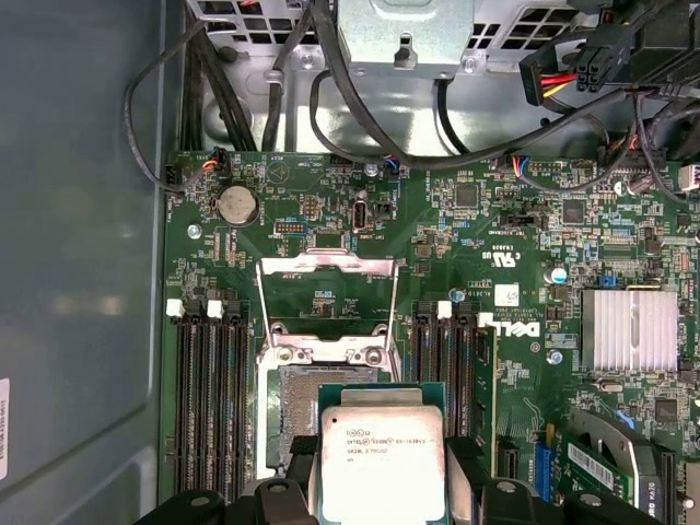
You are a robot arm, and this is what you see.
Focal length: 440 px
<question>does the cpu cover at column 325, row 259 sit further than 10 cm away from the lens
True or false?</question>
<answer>true</answer>
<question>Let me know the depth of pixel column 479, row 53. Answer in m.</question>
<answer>about 0.243 m</answer>
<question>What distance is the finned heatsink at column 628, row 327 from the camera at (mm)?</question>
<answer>about 220 mm</answer>
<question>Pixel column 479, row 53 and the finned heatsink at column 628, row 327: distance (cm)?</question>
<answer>about 16.9 cm</answer>
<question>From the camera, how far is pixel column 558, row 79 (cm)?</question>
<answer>about 19.4 cm</answer>
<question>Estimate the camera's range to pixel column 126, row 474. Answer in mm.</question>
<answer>about 204 mm</answer>
